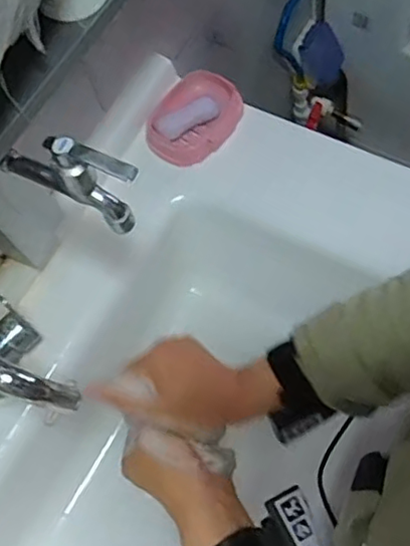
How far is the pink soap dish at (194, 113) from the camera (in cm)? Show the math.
Opposite edges: (228, 80), (162, 159)
Physical size ≈ 13.6 cm
Apparent size = √((228 − 162)² + (159 − 80)²) = 103 px
Focal length ≈ 610 px
Depth = focal length × physical size ÷ apparent size = 610 × 13.6 ÷ 103 = 80.5 cm
